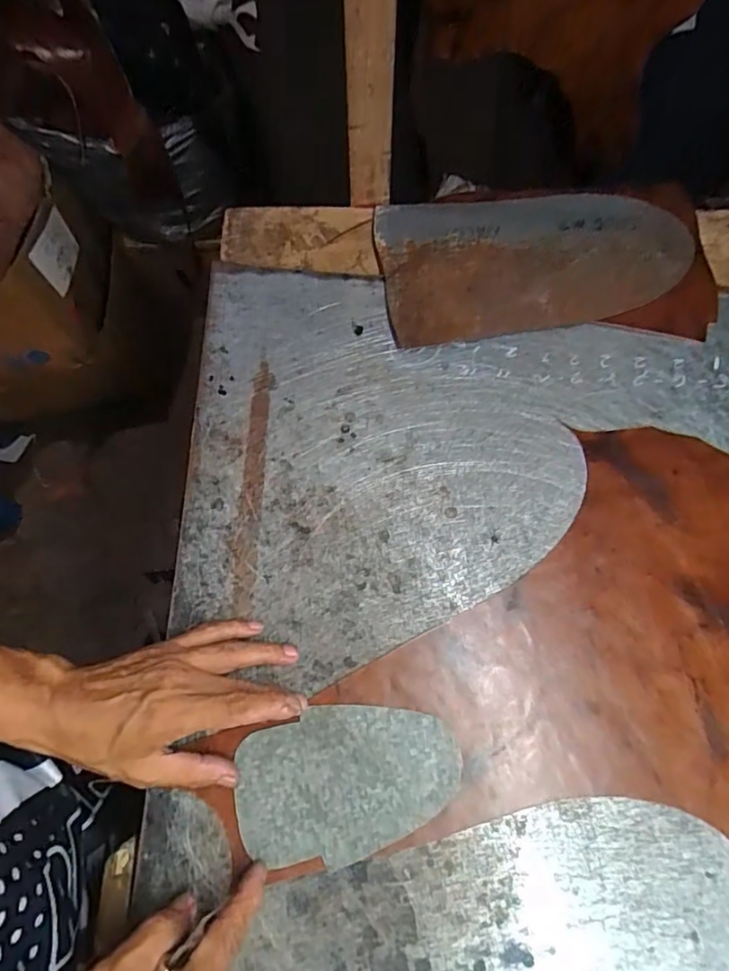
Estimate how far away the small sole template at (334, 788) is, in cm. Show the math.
Edges: (234, 788), (459, 788)
Real size ≈ 15.4 cm
Apparent size = 459 - 234 = 225 px
Focal length ≈ 560 px
Depth = focal length · real size / apparent size = 560 · 15.4 / 225 = 38.3 cm
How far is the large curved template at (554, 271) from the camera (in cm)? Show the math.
Edges: (382, 275), (695, 252)
Real size ≈ 29.1 cm
Apparent size = √((695 - 382)² + (275 - 252)²) = 314 px
Depth = focal length · real size / apparent size = 560 · 29.1 / 314 = 51.9 cm
